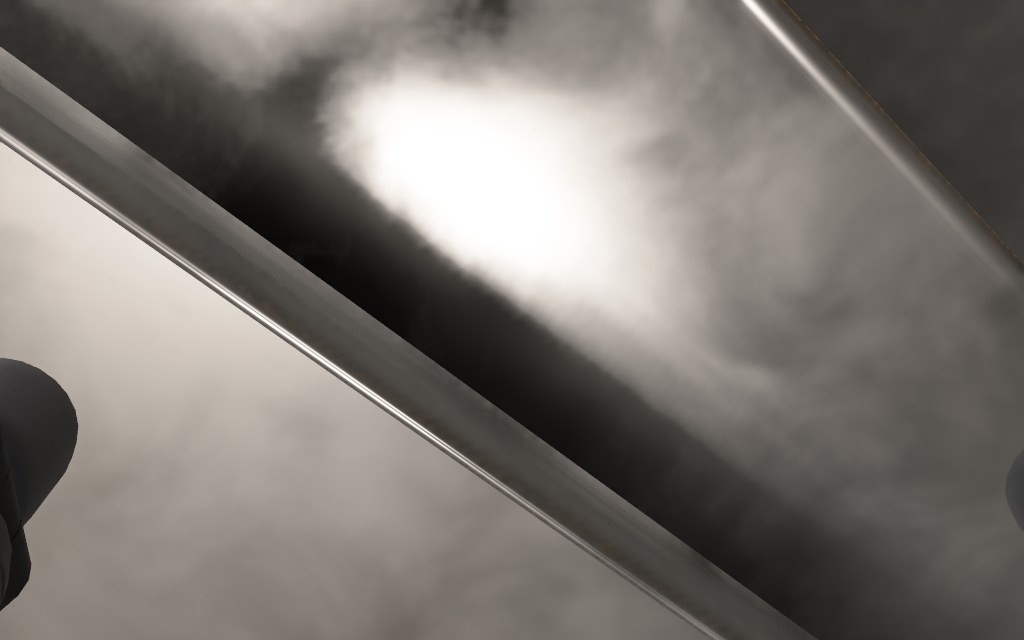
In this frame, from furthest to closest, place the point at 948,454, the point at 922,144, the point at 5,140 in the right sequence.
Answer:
the point at 922,144, the point at 948,454, the point at 5,140

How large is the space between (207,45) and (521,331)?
0.12 m

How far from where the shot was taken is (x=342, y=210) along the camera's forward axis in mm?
268

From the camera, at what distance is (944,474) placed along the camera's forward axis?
0.30m

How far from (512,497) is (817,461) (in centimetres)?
12.6

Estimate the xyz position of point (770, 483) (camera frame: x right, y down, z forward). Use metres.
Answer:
(0.080, 0.050, 0.297)

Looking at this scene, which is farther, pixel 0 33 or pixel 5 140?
pixel 0 33

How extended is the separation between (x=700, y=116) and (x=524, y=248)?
0.197ft

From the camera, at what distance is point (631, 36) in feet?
0.83

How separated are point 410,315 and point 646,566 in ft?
0.33

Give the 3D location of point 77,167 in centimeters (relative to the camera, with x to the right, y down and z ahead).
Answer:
(-8.6, -3.0, 19.1)

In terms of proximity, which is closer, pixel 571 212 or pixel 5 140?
pixel 5 140

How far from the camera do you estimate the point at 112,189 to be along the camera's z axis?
19.3 centimetres

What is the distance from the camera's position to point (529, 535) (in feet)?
0.85

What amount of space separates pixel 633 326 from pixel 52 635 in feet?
0.60

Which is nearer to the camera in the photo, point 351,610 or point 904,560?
point 351,610

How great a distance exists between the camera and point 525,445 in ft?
0.78

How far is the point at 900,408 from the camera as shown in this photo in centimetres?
28.8

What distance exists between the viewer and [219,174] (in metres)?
0.26

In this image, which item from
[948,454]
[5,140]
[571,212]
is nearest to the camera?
[5,140]

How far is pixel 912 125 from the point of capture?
3.612 feet

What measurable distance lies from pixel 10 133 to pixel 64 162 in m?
0.01

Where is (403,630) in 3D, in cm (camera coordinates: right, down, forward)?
(-3.0, 8.7, 26.8)
